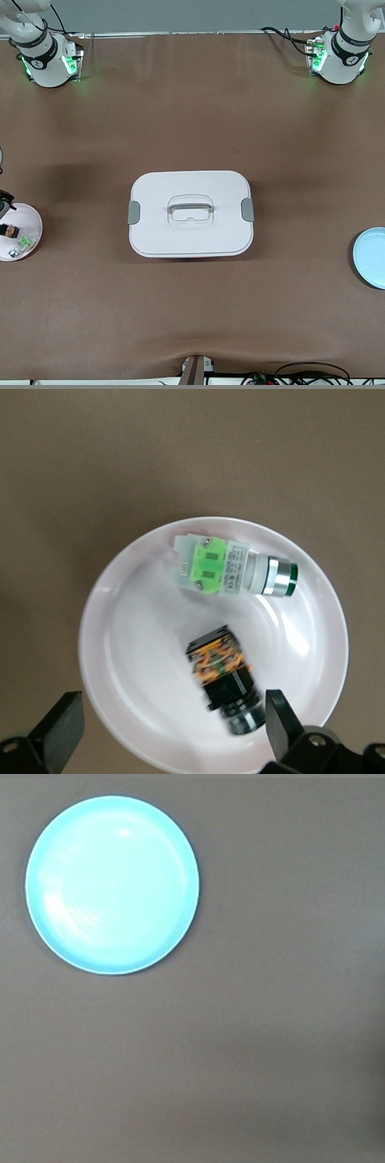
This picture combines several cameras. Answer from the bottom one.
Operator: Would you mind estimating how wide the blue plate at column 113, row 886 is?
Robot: 18.7 centimeters
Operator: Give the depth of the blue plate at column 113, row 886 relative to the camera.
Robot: 58.6 centimeters
